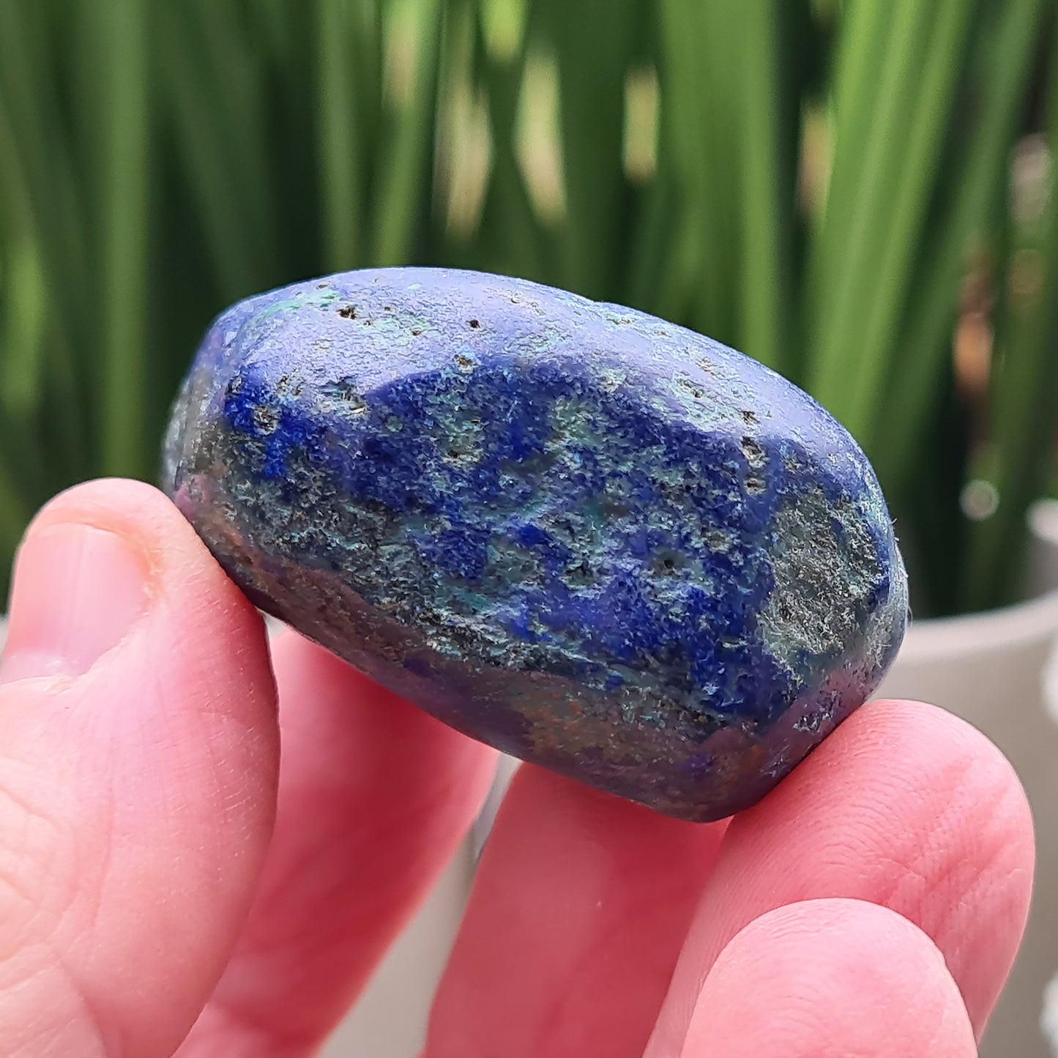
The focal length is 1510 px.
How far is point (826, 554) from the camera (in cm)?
9.3
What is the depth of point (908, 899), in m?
0.10
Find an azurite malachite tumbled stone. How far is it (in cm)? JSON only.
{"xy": [547, 523], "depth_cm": 8.9}
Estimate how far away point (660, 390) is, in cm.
9.1
